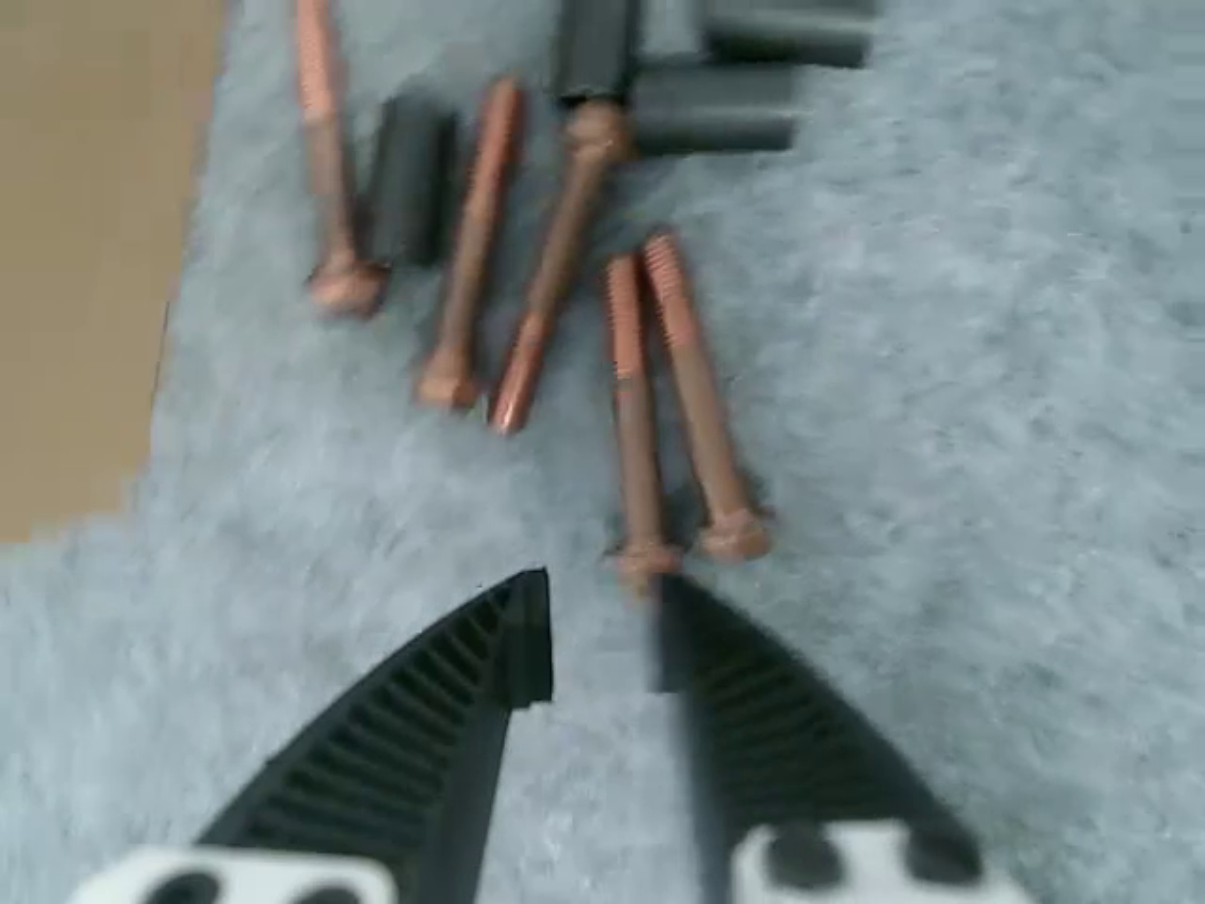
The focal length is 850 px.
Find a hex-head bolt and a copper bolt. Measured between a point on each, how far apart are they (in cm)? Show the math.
Hex-head bolt: pixel (646, 556), depth ≈ 18.9 cm
Copper bolt: pixel (735, 535), depth ≈ 18.5 cm
Difference in the image plane ≈ 2.0 cm
Depth difference = 18.9 - 18.5 = 0.4 cm
Total distance = √(difference in the image plane² + depth difference²) = √(2.0² + 0.4²) = 2.0 cm
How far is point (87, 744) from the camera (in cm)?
24.2
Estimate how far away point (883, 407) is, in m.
0.193
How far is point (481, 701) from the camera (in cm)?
10.3
